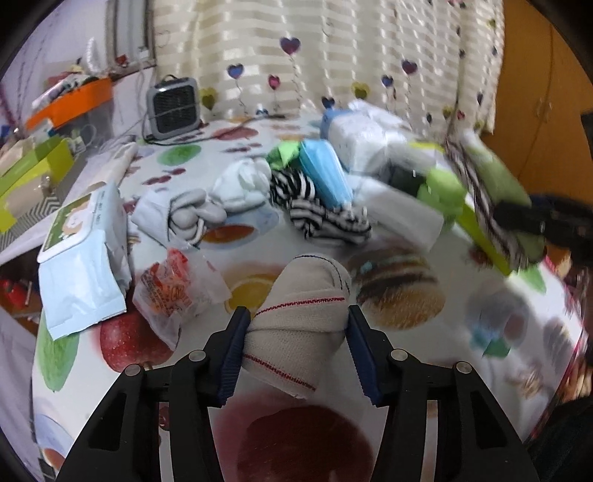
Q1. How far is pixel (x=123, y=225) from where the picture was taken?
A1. It's 18.6 cm away.

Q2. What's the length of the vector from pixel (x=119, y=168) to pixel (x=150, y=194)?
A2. About 20.5 cm.

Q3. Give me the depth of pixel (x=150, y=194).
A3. 17.1 cm, roughly.

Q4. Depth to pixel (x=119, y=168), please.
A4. Its depth is about 27.3 cm.

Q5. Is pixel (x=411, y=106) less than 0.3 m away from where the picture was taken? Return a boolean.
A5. false

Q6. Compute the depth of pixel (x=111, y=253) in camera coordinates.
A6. About 13.1 cm from the camera.

